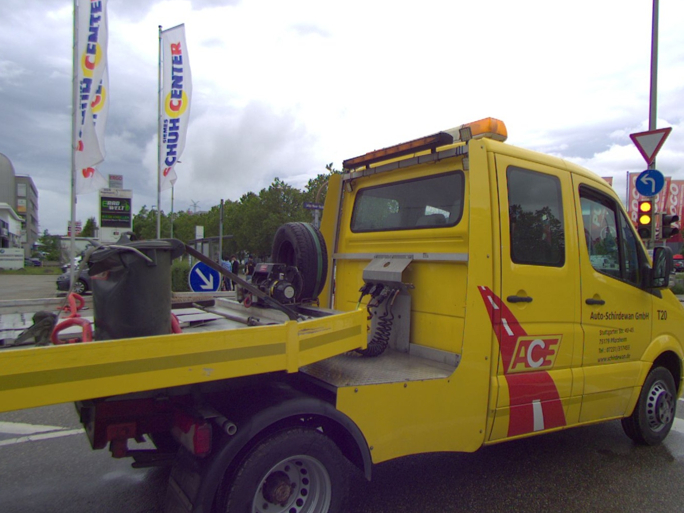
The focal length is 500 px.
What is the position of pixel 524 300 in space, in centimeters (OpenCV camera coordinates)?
(123, 28, 337)

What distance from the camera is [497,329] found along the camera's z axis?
126 inches

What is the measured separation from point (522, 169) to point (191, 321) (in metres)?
2.36

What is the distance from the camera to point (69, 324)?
2.54 m

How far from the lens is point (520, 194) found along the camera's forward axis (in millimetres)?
3460

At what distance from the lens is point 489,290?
10.5 feet

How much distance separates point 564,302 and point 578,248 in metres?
0.43

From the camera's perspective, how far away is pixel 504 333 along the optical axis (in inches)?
126

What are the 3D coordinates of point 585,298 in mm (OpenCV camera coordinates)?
(1780, 294, 3671)

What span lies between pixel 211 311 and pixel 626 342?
3311mm

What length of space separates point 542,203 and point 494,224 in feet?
1.73

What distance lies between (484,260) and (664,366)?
2.71 m

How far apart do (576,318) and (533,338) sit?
0.54 m

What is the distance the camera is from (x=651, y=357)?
15.5ft

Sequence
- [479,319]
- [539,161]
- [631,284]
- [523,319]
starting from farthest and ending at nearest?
[631,284] → [539,161] → [523,319] → [479,319]

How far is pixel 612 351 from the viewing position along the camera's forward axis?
3.98 m

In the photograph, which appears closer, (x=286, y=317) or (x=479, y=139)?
(x=286, y=317)

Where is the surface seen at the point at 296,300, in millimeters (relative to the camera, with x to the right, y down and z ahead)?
(-315, 292, 3454)

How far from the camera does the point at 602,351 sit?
154 inches

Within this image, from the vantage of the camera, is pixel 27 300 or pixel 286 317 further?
pixel 27 300

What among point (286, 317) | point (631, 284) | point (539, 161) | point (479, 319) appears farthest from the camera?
point (631, 284)

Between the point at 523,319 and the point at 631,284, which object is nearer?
the point at 523,319

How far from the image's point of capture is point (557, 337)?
11.7ft
